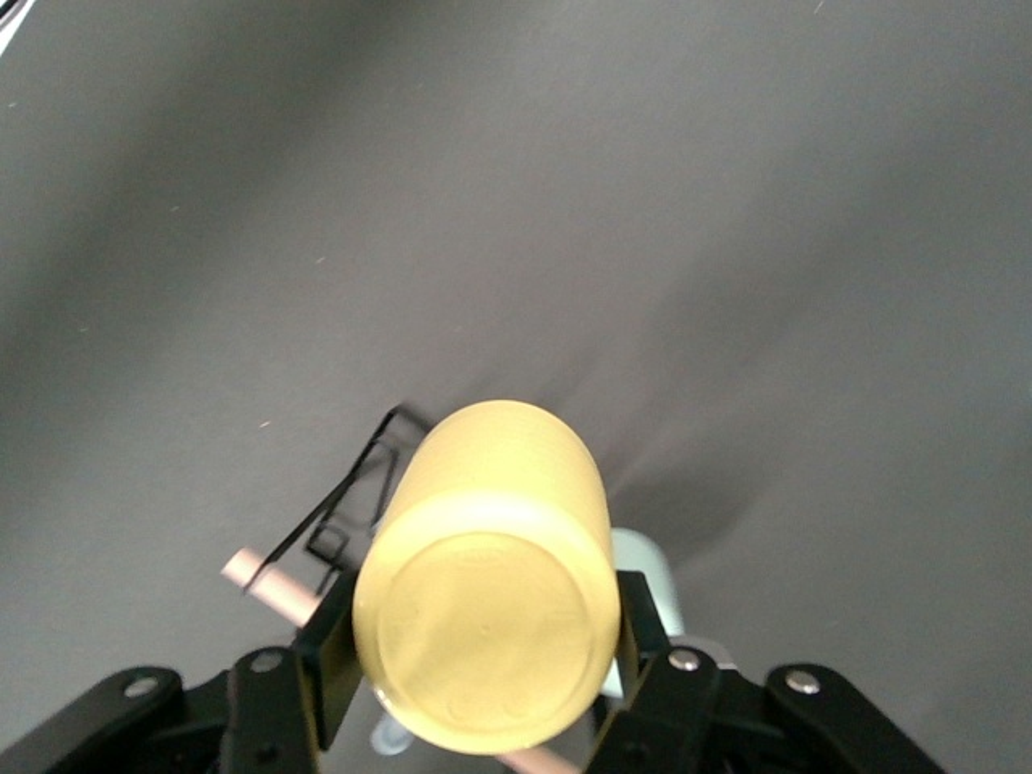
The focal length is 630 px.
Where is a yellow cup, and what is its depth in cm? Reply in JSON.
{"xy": [489, 603], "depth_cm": 13.0}
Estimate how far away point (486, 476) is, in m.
0.138
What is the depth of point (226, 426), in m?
0.468
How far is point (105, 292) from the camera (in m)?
0.454
